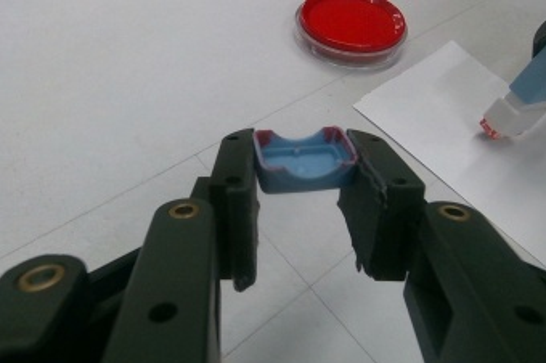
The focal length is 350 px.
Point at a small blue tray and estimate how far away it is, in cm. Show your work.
Location: (302, 164)
Edge pixels: (257, 162), (358, 157)
Size in pixels = sqrt((358 - 257)^2 + (162 - 157)^2) = 101 px
True size: about 2.5 cm
Distance = focal length * true size / size in pixels = 350 * 2.5 / 101 = 8.7 cm
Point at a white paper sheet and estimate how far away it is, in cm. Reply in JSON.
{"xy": [537, 179], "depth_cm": 19.4}
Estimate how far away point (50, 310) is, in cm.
5.0
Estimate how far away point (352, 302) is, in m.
0.150
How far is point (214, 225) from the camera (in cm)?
7.1
